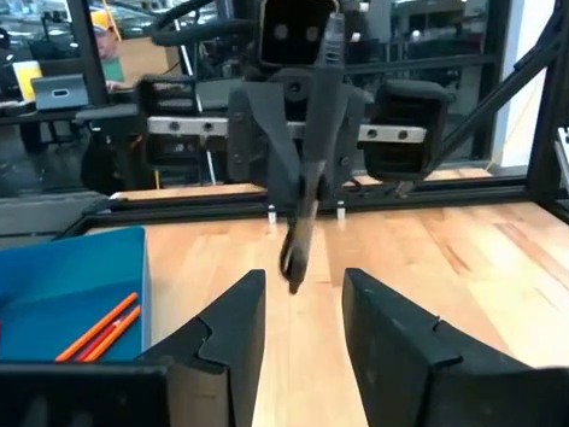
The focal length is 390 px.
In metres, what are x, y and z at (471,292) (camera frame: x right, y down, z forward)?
(0.196, 0.083, 0.412)

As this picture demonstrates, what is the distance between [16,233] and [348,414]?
3.014 m

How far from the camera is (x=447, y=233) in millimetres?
535

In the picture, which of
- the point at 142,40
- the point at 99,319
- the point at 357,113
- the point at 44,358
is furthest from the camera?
the point at 142,40

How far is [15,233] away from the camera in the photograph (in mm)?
2622

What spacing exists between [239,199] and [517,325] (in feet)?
1.442

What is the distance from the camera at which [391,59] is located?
340.8 cm

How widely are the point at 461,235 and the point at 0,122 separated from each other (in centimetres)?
190.0

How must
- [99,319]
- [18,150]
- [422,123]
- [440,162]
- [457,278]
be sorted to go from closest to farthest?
[422,123]
[99,319]
[457,278]
[440,162]
[18,150]

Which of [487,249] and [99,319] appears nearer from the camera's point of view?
[99,319]

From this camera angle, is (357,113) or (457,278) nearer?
(357,113)

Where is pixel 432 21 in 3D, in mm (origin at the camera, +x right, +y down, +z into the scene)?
(1219, -1591, 3271)

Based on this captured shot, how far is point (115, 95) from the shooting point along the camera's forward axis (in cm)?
103.0

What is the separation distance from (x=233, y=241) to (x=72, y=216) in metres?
2.712

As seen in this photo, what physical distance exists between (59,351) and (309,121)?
0.348 metres

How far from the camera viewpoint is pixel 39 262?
1.441 feet

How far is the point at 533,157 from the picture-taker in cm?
60.0

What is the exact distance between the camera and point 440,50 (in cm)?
334.1

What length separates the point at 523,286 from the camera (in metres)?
0.415

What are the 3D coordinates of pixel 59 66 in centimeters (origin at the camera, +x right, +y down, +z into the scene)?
(-98.6, -64.2, 167.2)

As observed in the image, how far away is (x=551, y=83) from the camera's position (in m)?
0.544

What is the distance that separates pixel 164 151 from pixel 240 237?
32.9 cm

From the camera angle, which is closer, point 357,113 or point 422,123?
point 357,113
